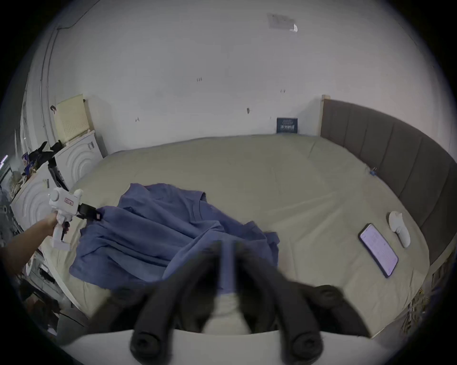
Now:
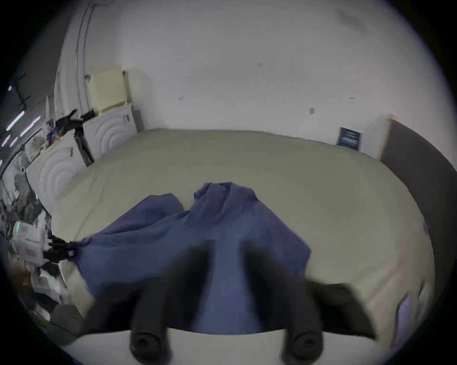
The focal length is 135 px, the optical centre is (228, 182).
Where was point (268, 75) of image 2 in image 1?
[206, 88]
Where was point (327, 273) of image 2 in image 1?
[255, 213]
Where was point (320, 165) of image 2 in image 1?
[253, 150]
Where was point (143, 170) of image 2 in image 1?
[115, 183]
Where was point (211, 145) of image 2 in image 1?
[167, 155]
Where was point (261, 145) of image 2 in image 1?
[206, 146]
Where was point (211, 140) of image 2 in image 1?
[167, 151]
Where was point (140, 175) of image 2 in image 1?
[114, 187]
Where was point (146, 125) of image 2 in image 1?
[109, 149]
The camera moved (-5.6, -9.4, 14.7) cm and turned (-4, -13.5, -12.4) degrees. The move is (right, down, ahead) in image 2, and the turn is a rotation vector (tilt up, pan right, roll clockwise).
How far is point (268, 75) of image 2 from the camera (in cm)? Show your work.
Same point in image 1: (206, 88)
Lens distortion: too large to triangulate
Estimated depth: about 63.0 cm
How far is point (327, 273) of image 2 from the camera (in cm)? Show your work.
Same point in image 1: (255, 213)
Lens distortion: too large to triangulate
Estimated depth: about 17.3 cm
